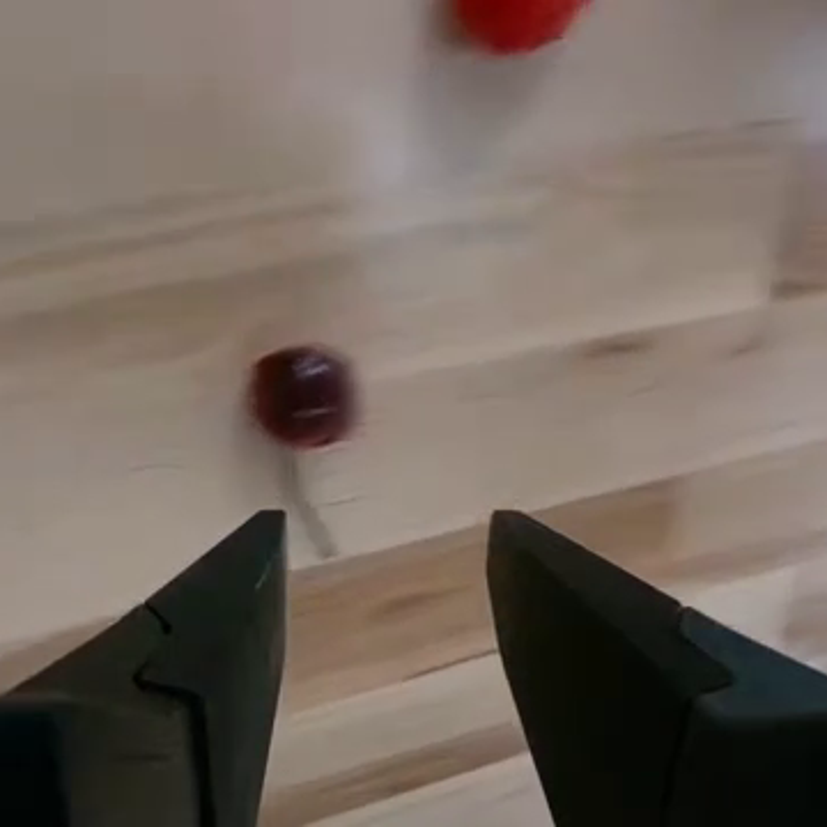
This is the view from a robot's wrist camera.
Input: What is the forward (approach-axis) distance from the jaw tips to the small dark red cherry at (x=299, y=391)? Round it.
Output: 4 cm
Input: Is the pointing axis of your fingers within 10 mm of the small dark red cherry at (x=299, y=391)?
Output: no
